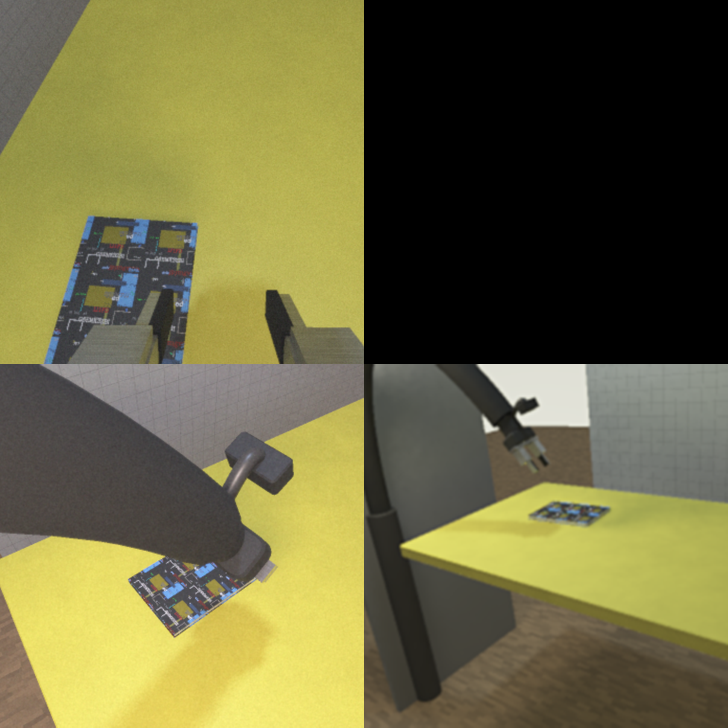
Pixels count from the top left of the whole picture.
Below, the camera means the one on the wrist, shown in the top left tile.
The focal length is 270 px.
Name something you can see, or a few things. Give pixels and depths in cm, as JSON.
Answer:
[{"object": "book", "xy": [120, 295], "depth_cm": 25.1}]

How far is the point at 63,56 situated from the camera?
1.503 feet

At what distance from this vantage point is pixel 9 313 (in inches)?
10.64

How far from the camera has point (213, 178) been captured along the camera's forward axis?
309mm

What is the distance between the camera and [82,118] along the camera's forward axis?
386mm

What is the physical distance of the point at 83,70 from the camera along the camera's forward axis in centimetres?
43.5

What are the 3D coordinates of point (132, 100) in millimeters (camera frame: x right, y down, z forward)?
(-66, -110, 389)

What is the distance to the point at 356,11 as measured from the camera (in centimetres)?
41.9

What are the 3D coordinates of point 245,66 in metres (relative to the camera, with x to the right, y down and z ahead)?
(0.094, -0.166, 0.393)

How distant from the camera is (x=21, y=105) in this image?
77.5 centimetres

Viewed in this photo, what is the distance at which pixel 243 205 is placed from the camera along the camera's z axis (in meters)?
0.29
